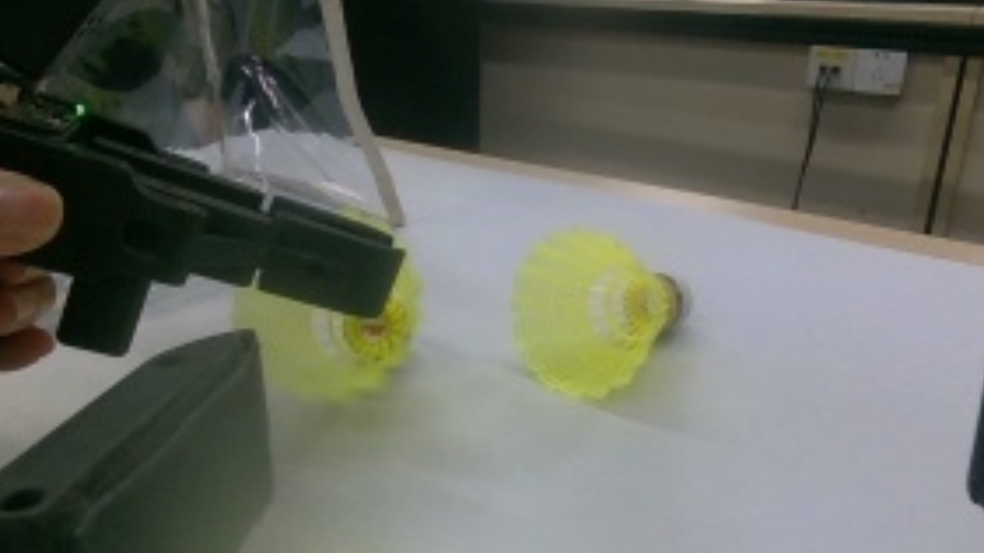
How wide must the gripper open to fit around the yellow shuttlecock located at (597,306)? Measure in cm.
6.1
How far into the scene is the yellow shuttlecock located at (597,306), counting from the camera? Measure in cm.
32.2
